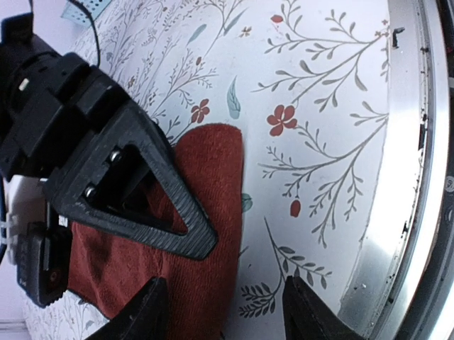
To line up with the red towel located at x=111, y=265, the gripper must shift left.
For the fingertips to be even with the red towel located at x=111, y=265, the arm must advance 61 mm.
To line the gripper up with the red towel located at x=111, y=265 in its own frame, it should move 97 mm to the left and 65 mm down.
